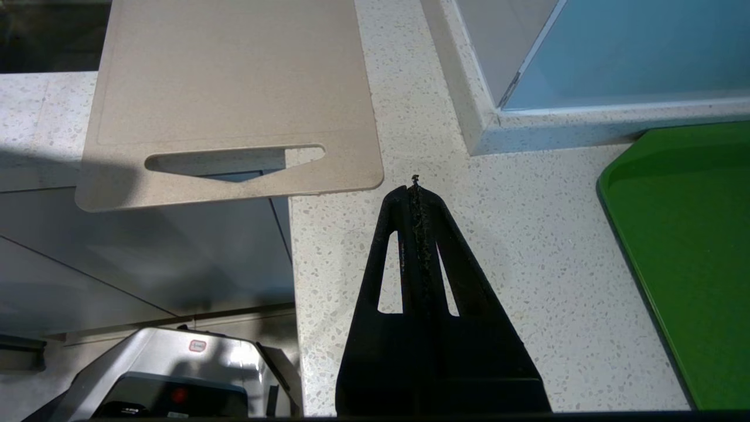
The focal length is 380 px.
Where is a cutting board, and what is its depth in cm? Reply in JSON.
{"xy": [234, 87], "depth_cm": 35.3}
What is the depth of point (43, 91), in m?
0.348
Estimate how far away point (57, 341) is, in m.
1.124
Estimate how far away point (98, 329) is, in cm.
105.8
